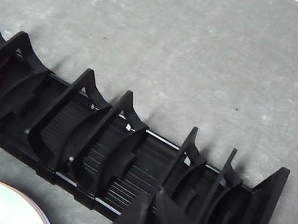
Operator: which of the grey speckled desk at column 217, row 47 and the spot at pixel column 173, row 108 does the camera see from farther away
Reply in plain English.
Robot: The grey speckled desk at column 217, row 47 is the farther one.
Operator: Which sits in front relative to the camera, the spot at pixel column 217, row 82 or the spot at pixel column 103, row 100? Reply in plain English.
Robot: The spot at pixel column 103, row 100 is closer to the camera.
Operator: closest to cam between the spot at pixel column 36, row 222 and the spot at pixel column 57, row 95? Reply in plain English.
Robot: The spot at pixel column 36, row 222, by the look of it.
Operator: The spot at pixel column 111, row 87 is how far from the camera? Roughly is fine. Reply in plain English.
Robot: 447 millimeters, roughly.
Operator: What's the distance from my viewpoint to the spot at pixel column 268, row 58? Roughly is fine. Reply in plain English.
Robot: That's 510 millimeters.
